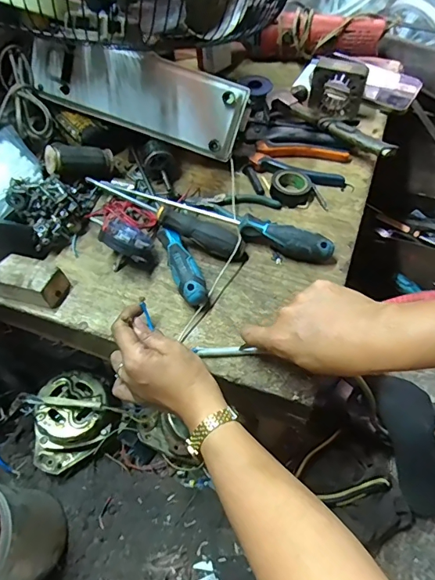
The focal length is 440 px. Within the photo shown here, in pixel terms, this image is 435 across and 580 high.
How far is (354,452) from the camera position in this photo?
67.3 cm

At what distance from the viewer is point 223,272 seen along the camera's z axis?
51.2cm

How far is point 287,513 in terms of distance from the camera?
0.306 m

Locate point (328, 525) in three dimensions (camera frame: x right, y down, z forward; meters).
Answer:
(0.077, 0.164, 0.301)

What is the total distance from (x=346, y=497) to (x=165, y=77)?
0.616 meters

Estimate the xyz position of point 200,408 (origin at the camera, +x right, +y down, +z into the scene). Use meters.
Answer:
(-0.016, 0.110, 0.400)

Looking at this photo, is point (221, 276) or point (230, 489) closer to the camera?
point (230, 489)

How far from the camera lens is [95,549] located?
0.624 m

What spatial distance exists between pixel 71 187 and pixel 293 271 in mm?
295

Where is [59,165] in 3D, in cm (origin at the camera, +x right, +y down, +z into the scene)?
(-19.7, -15.5, 54.4)

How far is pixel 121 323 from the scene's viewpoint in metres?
0.425

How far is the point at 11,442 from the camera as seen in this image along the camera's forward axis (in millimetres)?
701

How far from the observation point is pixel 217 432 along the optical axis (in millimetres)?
375

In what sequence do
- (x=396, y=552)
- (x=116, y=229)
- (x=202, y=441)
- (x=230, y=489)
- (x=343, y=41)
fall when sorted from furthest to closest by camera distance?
(x=343, y=41)
(x=396, y=552)
(x=116, y=229)
(x=202, y=441)
(x=230, y=489)

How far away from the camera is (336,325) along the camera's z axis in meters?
0.361

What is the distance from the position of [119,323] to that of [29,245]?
16.8 cm

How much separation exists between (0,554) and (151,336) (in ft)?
1.026

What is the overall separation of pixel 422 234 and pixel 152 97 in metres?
0.591

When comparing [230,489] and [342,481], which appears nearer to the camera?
[230,489]

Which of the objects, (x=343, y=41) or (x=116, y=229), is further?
(x=343, y=41)

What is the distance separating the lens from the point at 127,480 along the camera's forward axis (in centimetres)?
67.9

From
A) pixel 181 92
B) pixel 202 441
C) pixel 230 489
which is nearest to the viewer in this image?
pixel 230 489

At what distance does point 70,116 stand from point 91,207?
13.6cm
